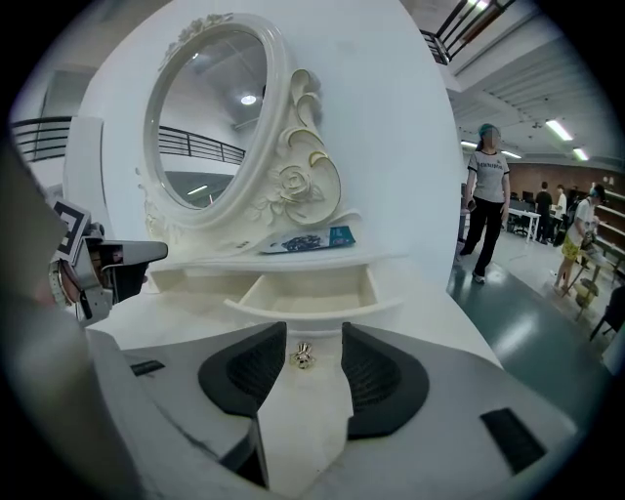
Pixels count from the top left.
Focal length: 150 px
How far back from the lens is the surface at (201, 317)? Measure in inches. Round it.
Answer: I'd say 9 inches.
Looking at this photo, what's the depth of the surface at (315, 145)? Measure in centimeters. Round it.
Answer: Its depth is about 23 centimeters.
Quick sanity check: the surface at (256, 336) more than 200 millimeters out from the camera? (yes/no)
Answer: No.
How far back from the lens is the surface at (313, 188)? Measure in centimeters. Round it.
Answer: 26 centimeters.
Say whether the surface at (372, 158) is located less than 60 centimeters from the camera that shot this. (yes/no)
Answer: Yes.
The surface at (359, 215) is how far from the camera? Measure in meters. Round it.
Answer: The depth is 0.26 meters.
